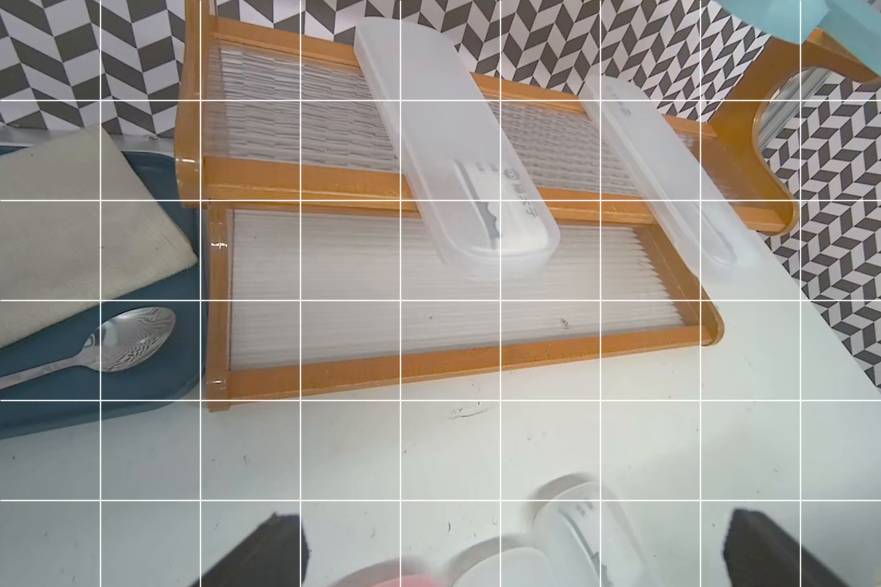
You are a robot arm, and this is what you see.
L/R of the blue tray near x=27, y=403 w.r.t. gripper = Left
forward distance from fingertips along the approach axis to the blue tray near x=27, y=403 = 14 centimetres
